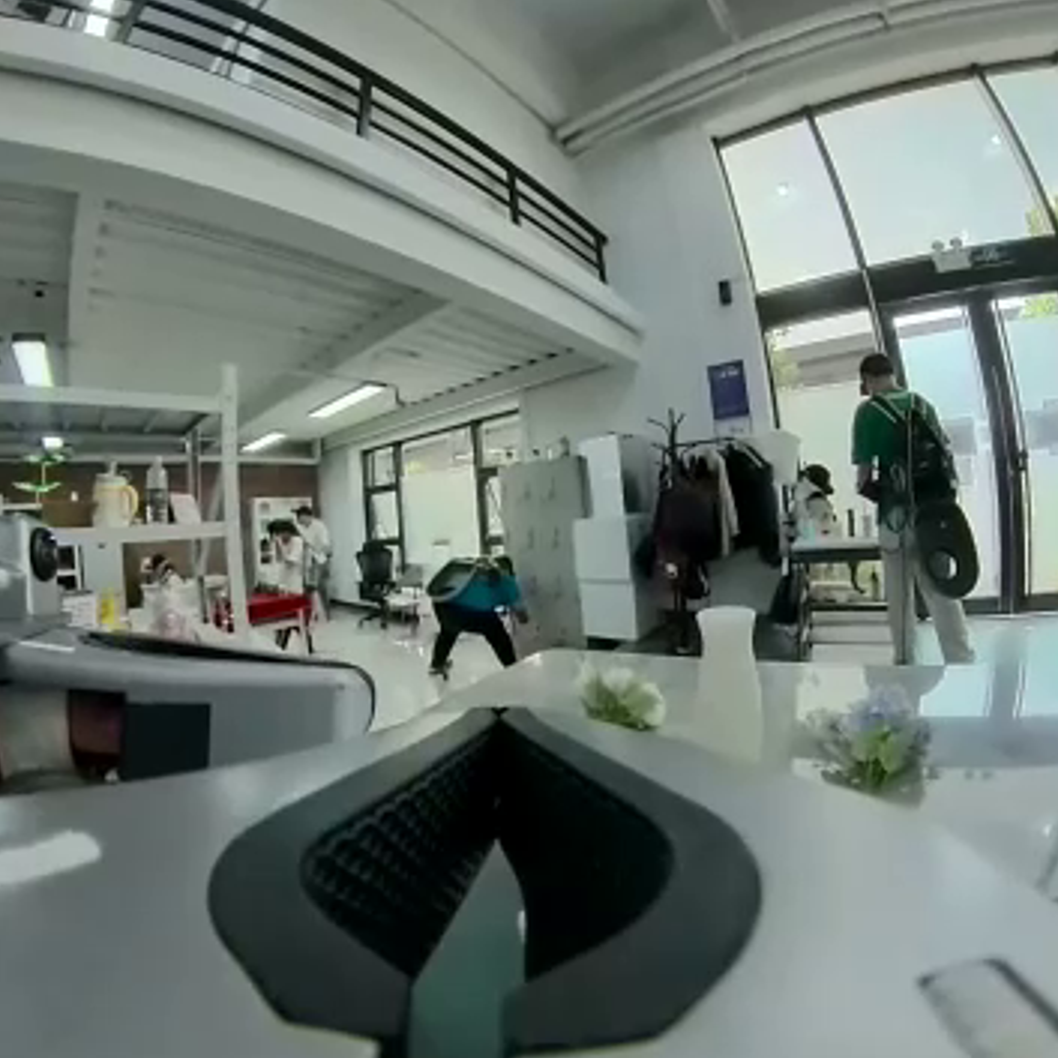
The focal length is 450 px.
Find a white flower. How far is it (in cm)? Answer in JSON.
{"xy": [618, 702], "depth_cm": 70.5}
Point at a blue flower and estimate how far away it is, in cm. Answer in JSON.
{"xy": [873, 741], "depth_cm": 44.8}
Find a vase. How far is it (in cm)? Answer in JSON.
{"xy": [726, 663], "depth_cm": 54.6}
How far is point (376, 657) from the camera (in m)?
4.189
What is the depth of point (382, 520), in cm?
568.6
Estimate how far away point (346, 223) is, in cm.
175.6
